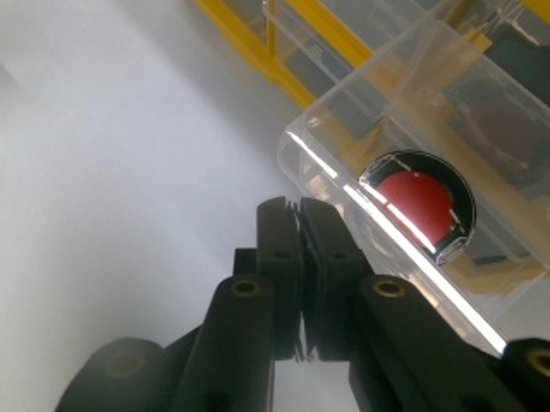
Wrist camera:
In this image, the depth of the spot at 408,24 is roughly 7.2 inches.
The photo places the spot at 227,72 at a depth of 13.9 inches.
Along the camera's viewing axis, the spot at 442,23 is 6.4 inches out.
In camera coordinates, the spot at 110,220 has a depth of 12.5 inches.
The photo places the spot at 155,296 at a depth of 11.9 inches.
